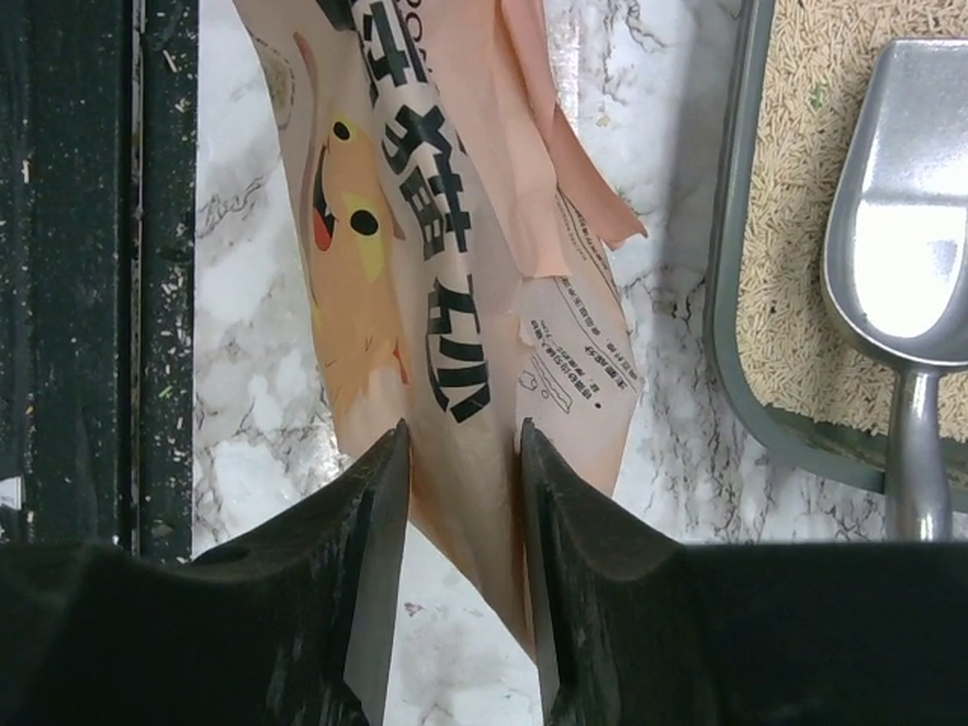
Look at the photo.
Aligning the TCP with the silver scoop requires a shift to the right.
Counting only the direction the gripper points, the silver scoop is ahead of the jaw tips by 111 mm.
